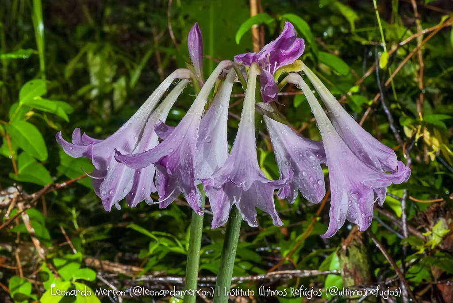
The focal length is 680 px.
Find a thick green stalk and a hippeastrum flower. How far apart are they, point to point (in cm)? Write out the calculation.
Thick green stalk: pixel (193, 252), depth ~ 46.6 cm
Hippeastrum flower: pixel (242, 172), depth ~ 42.6 cm
Gap across the image ~ 6.4 cm
Depth gap = 46.6 - 42.6 = 4.0 cm
Total distance = sqrt(gap across the image**2 + depth gap**2) = sqrt(6.4**2 + 4.0**2) = 7.5 cm
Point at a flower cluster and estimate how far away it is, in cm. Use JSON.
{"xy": [239, 166], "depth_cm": 42.7}
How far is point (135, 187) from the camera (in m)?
0.488
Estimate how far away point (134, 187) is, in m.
0.488
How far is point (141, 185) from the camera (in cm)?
48.6
